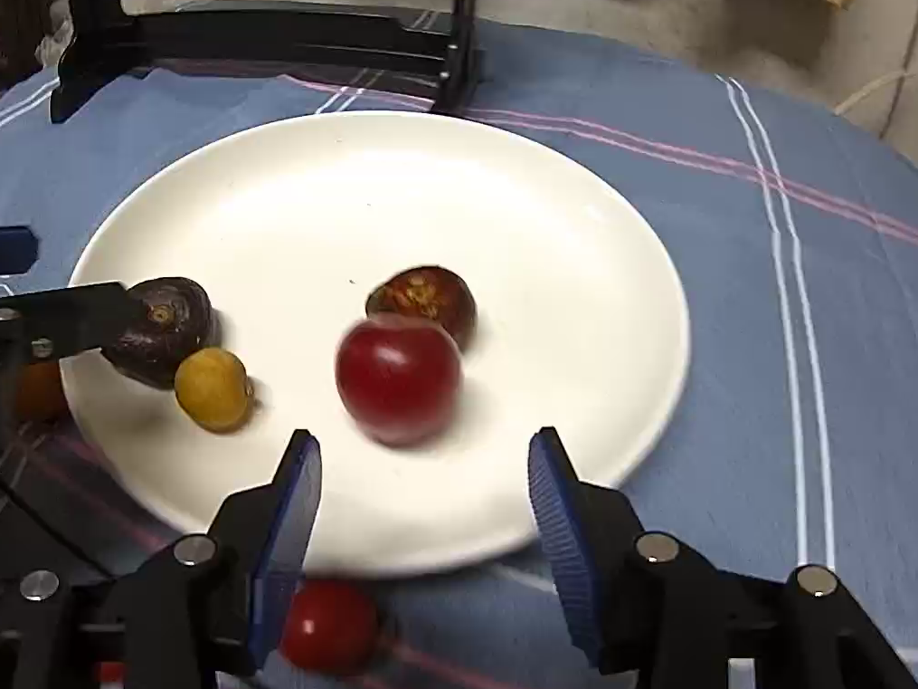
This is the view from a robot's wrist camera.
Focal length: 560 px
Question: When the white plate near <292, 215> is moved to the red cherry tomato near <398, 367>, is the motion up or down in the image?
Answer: down

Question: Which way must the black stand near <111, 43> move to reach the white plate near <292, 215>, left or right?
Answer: right

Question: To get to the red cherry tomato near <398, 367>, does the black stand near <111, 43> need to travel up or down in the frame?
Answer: down

